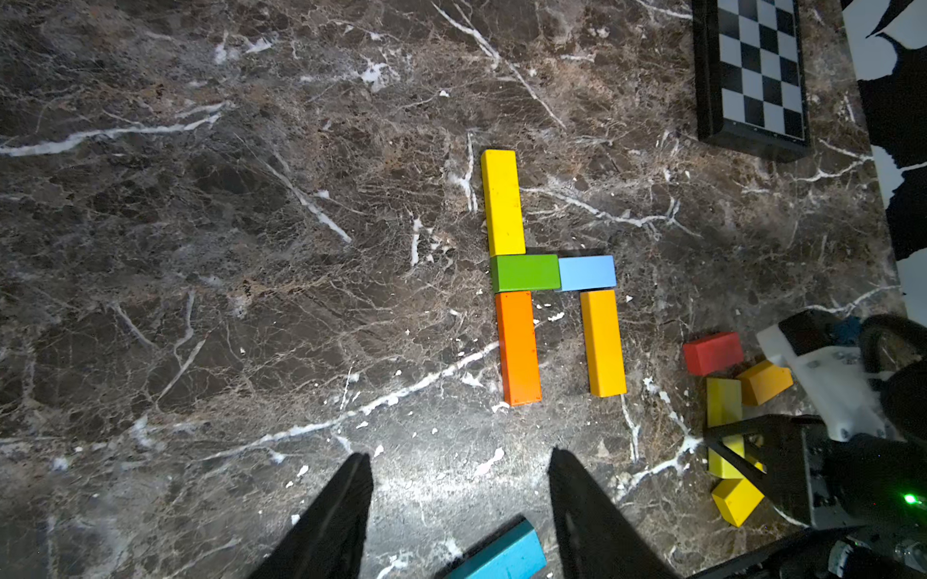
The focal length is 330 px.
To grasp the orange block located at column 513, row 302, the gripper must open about 3 cm.
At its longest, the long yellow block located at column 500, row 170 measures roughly 9 cm.
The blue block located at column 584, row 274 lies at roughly 30 cm from the camera.
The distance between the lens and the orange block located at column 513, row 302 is 28 cm.
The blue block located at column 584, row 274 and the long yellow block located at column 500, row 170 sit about 12 cm from each other.
